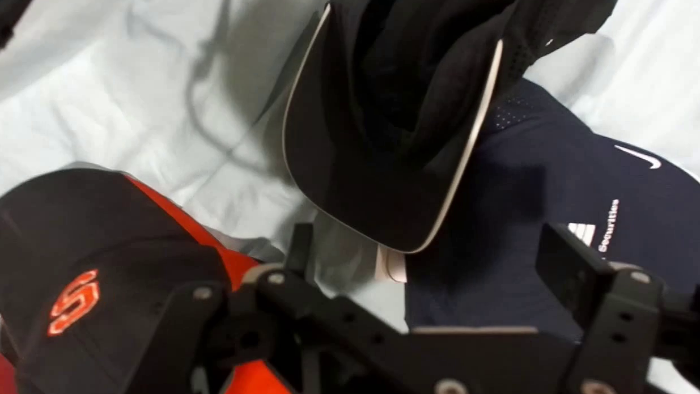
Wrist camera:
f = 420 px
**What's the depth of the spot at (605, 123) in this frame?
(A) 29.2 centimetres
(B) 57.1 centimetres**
(A)

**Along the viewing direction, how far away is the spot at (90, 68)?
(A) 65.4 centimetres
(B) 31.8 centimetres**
(B)

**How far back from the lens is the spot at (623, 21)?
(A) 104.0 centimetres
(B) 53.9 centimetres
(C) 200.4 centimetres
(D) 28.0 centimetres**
(D)

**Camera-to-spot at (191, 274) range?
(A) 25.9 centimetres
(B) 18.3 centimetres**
(A)

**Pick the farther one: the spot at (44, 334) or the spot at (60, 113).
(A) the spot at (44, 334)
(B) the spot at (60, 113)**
(B)

